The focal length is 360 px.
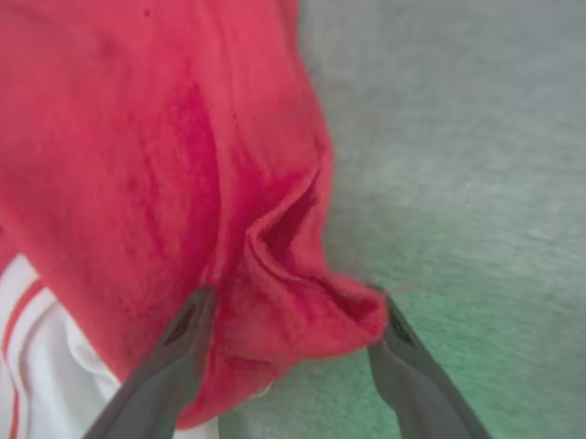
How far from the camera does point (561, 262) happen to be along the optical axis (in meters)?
0.104

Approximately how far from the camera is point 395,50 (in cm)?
11.1

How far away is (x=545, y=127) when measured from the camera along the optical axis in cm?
10.5

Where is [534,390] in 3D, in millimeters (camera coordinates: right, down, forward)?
(70, 49, 103)

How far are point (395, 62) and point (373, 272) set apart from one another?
6.4cm

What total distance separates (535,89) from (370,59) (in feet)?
0.157

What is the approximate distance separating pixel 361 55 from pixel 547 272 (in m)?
0.083

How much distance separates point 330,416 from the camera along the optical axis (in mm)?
117

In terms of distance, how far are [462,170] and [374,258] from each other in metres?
0.036

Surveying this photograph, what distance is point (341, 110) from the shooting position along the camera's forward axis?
113 millimetres

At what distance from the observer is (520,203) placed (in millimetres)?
106

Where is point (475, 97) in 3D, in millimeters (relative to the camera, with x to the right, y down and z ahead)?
(53, -36, 108)

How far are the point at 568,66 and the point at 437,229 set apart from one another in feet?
0.194

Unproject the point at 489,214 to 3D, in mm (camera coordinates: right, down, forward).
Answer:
(57, -2, 107)

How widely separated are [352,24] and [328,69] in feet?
0.050

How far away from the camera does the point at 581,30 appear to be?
0.106 m

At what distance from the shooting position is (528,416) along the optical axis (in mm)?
103

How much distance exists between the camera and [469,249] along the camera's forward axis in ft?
0.353
